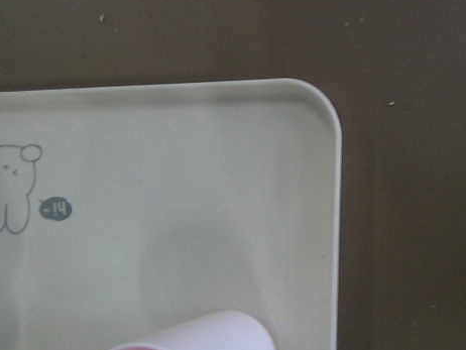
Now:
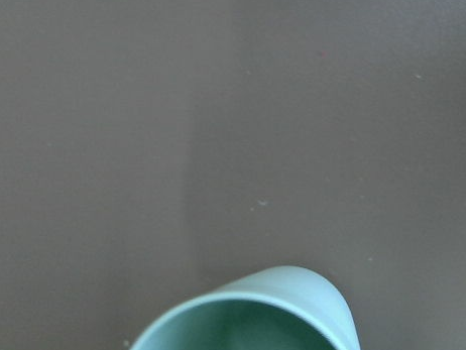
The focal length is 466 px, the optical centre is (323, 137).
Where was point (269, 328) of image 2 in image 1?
out of view
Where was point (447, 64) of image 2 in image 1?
out of view
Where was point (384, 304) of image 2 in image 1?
out of view
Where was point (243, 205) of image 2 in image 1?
out of view
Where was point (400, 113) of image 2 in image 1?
out of view
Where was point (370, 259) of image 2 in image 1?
out of view
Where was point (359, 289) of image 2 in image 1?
out of view
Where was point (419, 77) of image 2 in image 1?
out of view
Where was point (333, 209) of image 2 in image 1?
out of view
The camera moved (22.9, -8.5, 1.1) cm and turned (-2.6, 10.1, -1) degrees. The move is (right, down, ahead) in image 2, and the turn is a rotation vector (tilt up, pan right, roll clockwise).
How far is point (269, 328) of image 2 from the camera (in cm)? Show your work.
Match in image 1: out of view, so can't triangulate
Depth ≈ 21.7 cm
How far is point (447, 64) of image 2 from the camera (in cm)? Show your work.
Match in image 1: out of view, so can't triangulate
Depth ≈ 21.4 cm
